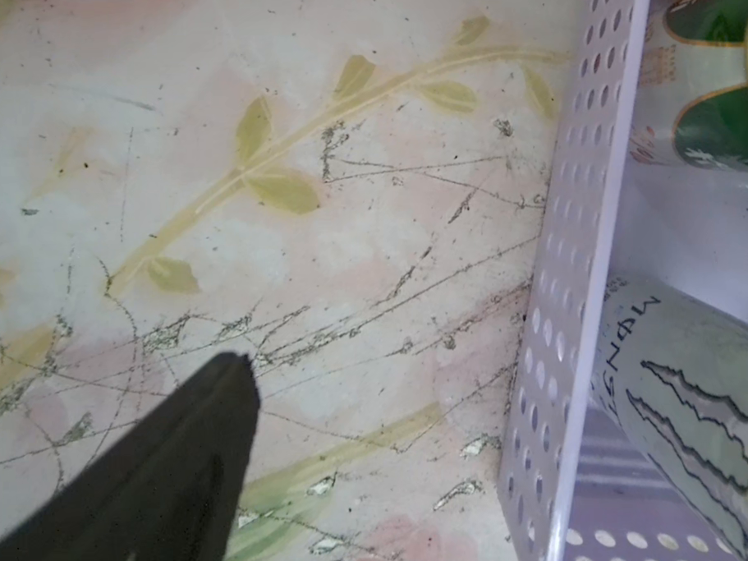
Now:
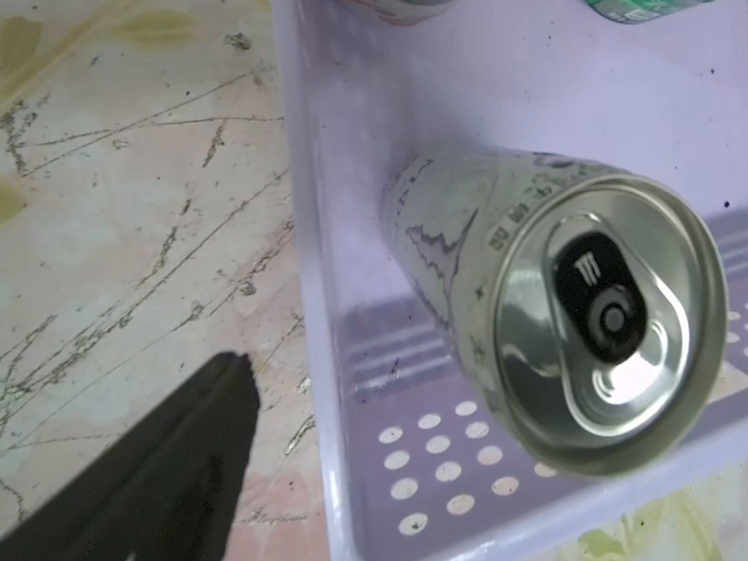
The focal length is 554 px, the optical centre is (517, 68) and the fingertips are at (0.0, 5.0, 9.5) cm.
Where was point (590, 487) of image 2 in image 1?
out of view
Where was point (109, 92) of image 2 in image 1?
[402, 136]
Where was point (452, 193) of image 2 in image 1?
[728, 359]
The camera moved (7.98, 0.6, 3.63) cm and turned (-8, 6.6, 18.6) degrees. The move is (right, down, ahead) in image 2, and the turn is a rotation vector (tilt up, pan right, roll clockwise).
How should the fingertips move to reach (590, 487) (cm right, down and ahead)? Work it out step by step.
Same point in image 1: out of view, so can't triangulate
Estimated depth ≈ 17.5 cm
Right of the camera ≈ 2.3 cm
Down from the camera ≈ 12.4 cm
Offset = (right, down, depth) − fingertips = (2.3, 12.4, 17.5) − (0.0, 5.0, 9.5) = (2.3, 7.4, 8.0) cm
Between the fingers? no
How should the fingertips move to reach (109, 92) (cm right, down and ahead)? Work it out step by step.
Same point in image 1: (402, 136)
Lens distortion: small
With the camera's turn undone = (402, 136) rotated by (8, -6.6, -18.6) degrees = (352, 104)
Disparity in x = 352 − 109 = 243 px
Pixels from centre = 352 − 517 = -165 px
Depth = (focal length × move right − pixels from centre × move ahead) ÷ disparity = (554 × 7.98 − (-165) × 3.63) ÷ 243 = (4420.92 − (-598.95)) ÷ 243 = 5019.87 ÷ 243 = 20.7 cm
Right of the camera = (x − centre x) × depth ÷ focal length = (109 − 517) × 20.7 ÷ 554 = -15.2 cm
Down from the camera = (y − centre y) × depth ÷ focal length = (92 − 68) × 20.7 ÷ 554 = 0.9 cm
Offset = (right, down, depth) − fingertips = (-15.2, 0.9, 20.7) − (0.0, 5.0, 9.5) = (-15.2, -4.1, 11.2) cm
Between the fingers? no
